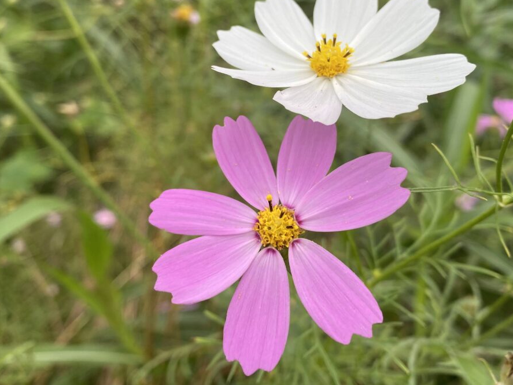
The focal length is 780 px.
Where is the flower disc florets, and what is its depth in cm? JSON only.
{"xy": [276, 225], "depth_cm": 20.9}
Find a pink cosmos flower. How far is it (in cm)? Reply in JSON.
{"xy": [275, 231], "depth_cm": 20.9}
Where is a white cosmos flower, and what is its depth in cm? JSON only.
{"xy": [343, 54], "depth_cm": 23.6}
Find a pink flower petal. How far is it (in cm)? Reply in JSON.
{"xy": [258, 314], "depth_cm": 19.9}
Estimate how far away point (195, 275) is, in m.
0.20
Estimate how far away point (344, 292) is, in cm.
20.1
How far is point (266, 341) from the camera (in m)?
0.20
